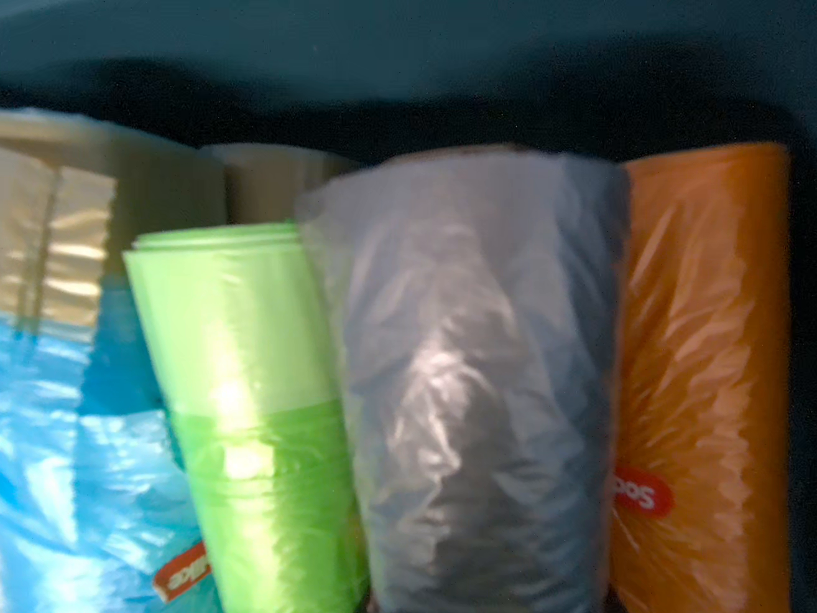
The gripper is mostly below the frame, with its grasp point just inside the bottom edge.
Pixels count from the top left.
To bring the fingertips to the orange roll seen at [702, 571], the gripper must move 2 inches right, 0 inches up and 0 inches forward.
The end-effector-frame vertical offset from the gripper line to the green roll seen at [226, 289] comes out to 3 inches up.
